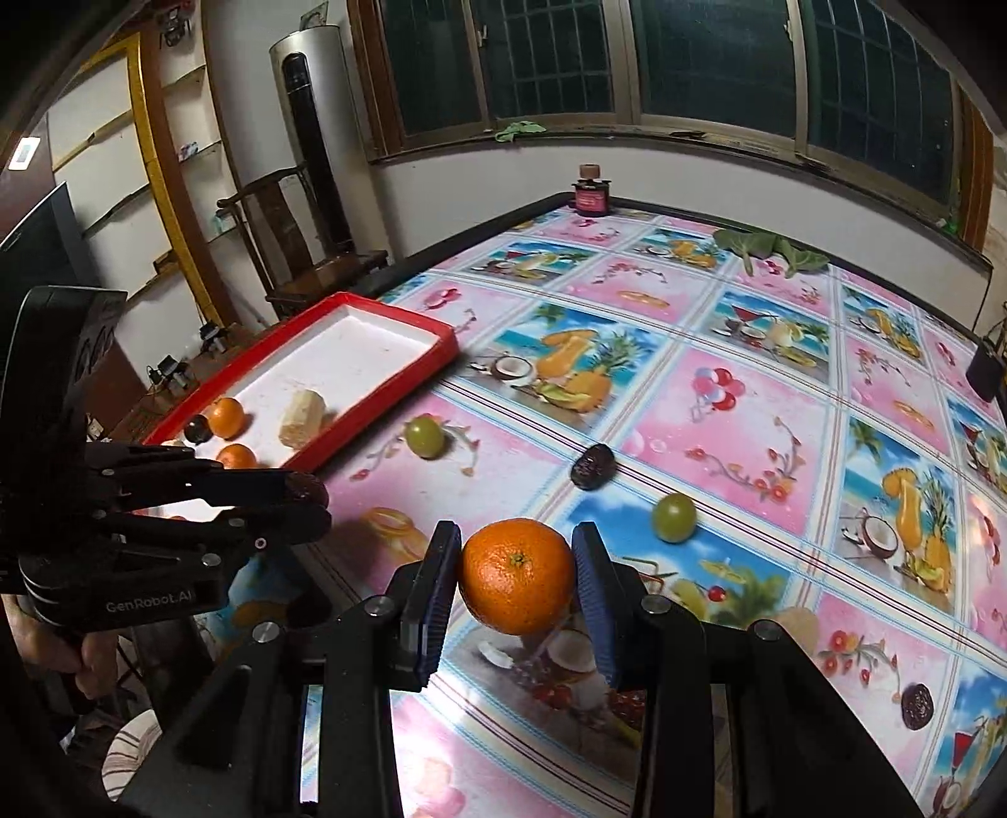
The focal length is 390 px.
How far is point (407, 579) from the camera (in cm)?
9.1
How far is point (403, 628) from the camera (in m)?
0.073
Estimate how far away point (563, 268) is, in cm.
41.6
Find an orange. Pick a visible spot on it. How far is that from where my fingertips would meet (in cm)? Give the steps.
Where the fingertips would meet: pixel (517, 539), depth ≈ 12.9 cm
Orange: pixel (517, 576), depth ≈ 10.2 cm
Forward = object depth - fingertip depth = 10.2 - 12.9 = -2.7 cm
Right of the fingertips ≈ 0.0 cm
Down from the fingertips ≈ 0.3 cm
Straight-line distance = √(forward² + right² + down²) = √((-2.7)² + 0.0² + 0.3²) = 2.7 cm
